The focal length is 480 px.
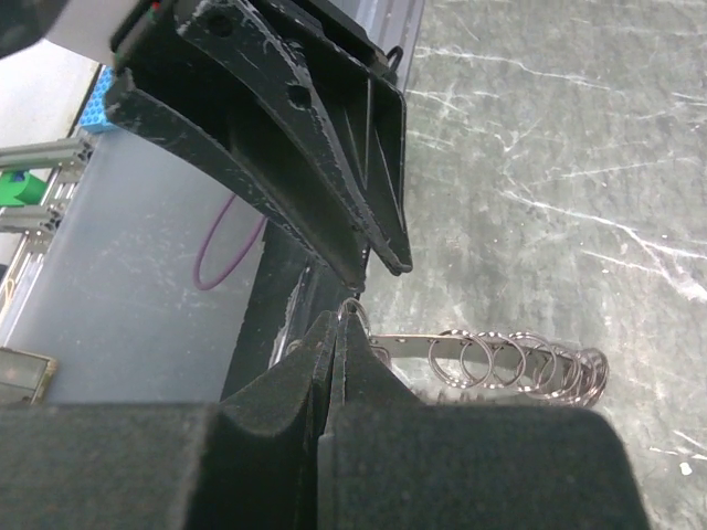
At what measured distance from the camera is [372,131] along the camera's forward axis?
0.206 m

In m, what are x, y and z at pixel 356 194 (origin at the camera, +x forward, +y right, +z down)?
(0.180, 0.001, -0.026)

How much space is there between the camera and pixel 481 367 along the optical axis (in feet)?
1.256

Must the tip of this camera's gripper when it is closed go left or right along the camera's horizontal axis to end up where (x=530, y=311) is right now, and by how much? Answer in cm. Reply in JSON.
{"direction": "right", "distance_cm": 14.6}

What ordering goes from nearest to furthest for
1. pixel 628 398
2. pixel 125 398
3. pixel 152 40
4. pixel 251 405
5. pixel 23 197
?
pixel 251 405, pixel 152 40, pixel 628 398, pixel 125 398, pixel 23 197

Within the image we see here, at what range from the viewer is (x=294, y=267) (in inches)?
19.19

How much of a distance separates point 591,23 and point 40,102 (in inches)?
103.12

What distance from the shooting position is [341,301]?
1.481 ft

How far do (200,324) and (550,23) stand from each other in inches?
18.85

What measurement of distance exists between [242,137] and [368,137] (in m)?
0.050

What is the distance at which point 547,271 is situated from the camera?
0.387 meters

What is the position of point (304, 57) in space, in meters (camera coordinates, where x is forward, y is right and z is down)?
(0.170, -0.017, -0.074)

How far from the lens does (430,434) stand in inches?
1.26

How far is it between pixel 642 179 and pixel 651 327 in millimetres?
124

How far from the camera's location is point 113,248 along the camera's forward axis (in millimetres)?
626

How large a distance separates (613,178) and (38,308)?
2.299 ft

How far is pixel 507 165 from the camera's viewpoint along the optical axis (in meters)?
0.439

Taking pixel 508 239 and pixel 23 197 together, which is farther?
pixel 23 197

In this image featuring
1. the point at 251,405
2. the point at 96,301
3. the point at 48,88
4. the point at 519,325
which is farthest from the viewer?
the point at 48,88

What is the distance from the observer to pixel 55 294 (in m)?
0.639

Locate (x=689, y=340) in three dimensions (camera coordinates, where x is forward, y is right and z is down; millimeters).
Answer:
(328, 233, 53)

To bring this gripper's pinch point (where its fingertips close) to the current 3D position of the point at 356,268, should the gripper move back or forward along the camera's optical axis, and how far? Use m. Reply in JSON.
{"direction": "forward", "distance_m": 0.061}

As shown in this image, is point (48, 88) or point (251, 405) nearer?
point (251, 405)

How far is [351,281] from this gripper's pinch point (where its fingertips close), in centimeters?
5.8

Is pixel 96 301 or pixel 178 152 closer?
pixel 178 152

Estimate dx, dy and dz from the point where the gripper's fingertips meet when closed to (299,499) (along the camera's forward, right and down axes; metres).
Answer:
(-0.091, -0.002, 0.011)

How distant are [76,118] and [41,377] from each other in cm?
237.1
